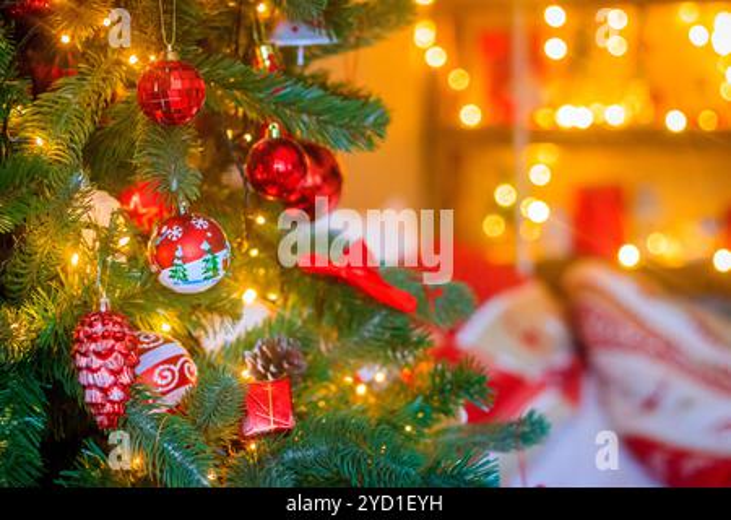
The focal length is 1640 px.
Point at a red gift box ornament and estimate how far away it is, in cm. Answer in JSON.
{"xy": [268, 408], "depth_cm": 127.0}
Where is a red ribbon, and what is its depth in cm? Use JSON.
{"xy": [359, 277], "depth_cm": 141.2}
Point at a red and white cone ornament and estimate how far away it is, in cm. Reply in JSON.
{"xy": [106, 364], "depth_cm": 117.7}
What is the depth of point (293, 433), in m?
1.276
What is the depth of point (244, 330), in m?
1.394
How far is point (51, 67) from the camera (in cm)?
133.5
